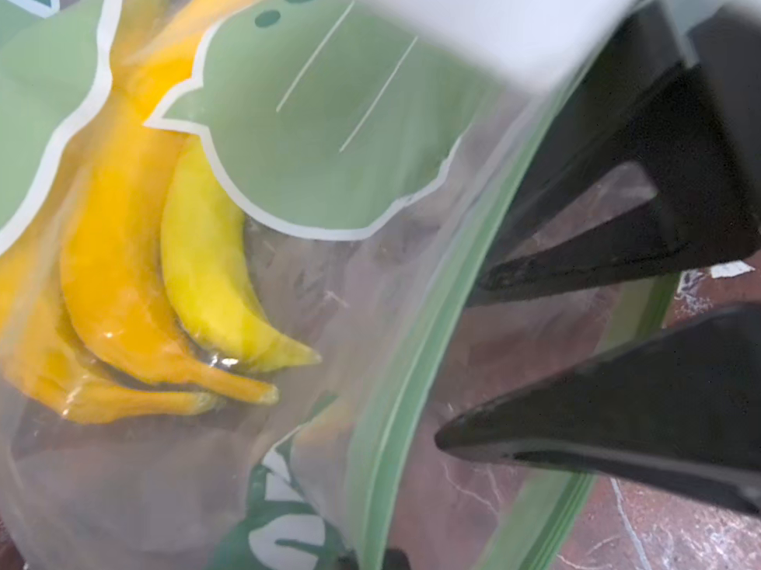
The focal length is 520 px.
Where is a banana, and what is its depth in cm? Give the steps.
Position in the image: (212, 295)
Edges: (169, 188), (267, 371)
Span in pixels = sqrt((267 - 169)^2 + (371 - 188)^2) = 208 px
Physical span ≈ 6.7 cm
Distance from the camera = focal length * physical span / span in pixels = 520 * 6.7 / 208 = 16.8 cm
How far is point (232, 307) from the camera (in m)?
0.175
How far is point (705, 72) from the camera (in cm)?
8.7
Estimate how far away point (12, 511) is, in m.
0.188
